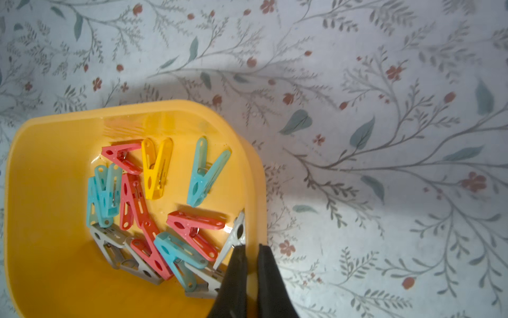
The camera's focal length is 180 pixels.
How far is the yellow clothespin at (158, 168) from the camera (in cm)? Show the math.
True size: about 2.4 cm
Edges: (143, 169), (168, 168)
Apparent size = sqrt((168 - 143)^2 + (169 - 168)^2) = 25 px
Distance from the camera = focal length * true size / apparent size = 180 * 2.4 / 25 = 17.3 cm
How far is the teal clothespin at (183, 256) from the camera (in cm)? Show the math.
True size: about 2.8 cm
Edges: (169, 266), (194, 249)
Apparent size = sqrt((194 - 169)^2 + (266 - 249)^2) = 30 px
Distance from the camera = focal length * true size / apparent size = 180 * 2.8 / 30 = 16.8 cm
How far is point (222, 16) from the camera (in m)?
0.206
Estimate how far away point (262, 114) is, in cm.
18.8
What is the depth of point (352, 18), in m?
0.175
